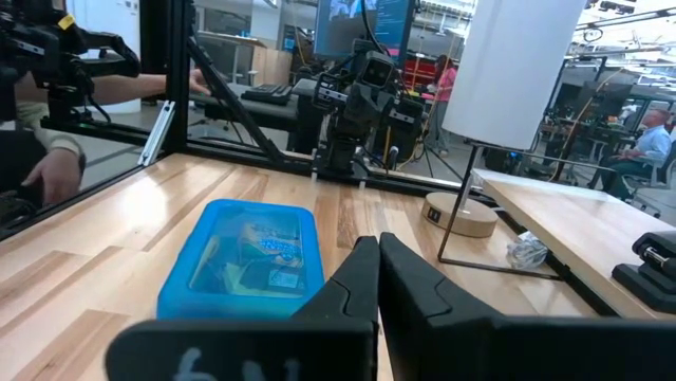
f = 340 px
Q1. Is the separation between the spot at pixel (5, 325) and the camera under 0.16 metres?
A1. no

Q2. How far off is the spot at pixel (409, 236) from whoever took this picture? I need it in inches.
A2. about 22.5 inches

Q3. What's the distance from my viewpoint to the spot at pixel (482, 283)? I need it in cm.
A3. about 47.5 centimetres

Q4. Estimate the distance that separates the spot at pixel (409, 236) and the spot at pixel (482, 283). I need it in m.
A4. about 0.138 metres

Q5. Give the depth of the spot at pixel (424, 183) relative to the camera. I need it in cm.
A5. about 82.6 centimetres

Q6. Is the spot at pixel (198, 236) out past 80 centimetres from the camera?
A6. no

